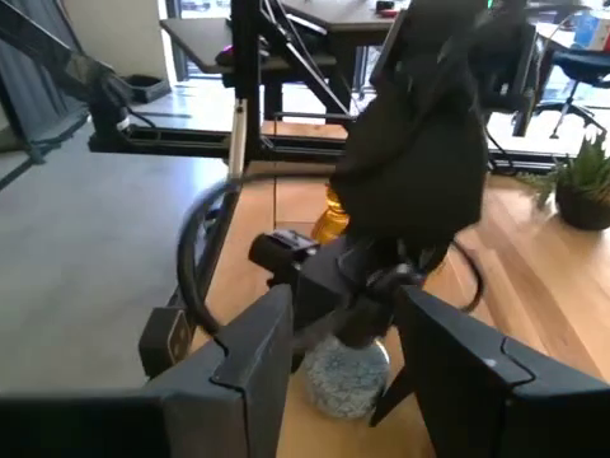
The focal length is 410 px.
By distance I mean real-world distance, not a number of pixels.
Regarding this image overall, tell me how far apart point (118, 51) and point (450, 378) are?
4.120 m

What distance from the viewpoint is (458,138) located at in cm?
17.6

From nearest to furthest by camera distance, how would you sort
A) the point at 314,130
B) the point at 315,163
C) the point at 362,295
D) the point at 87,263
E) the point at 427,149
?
the point at 427,149 → the point at 362,295 → the point at 315,163 → the point at 314,130 → the point at 87,263

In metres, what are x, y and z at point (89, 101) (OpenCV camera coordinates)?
(-0.360, -0.214, 0.689)

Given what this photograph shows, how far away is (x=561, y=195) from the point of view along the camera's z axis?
0.606 metres

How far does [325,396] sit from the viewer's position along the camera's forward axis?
291mm

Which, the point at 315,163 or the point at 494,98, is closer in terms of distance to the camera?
the point at 494,98

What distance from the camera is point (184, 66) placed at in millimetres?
3802

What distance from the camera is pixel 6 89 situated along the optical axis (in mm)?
2537

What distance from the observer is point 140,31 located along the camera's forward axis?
3.475 metres

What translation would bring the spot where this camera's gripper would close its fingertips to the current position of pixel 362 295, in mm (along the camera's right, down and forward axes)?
(18, 16, 106)

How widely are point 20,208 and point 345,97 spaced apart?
6.215ft

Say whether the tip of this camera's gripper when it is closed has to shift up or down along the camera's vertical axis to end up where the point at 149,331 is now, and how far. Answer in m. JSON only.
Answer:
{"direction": "down", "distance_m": 0.069}

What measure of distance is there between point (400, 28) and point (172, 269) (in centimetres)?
170.7

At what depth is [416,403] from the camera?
31.4 cm

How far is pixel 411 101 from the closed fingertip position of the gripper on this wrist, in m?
0.110

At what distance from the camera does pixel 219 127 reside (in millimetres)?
775

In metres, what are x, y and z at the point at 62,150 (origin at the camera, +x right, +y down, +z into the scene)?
(-1.614, -0.522, 2.753)

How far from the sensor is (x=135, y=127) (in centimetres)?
77.8

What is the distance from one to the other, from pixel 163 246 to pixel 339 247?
1.827 m

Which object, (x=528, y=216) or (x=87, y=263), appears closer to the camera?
(x=528, y=216)

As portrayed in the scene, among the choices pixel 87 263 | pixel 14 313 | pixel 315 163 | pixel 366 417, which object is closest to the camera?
pixel 366 417

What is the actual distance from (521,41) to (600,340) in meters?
0.362

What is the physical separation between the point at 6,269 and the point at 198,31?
132.9 centimetres

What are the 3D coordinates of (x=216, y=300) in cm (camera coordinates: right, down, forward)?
(-9.7, 8.0, 45.7)

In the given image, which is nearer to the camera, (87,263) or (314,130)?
(314,130)

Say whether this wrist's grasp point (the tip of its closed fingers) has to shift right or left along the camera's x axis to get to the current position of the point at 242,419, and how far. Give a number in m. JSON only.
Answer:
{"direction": "left", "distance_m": 0.021}
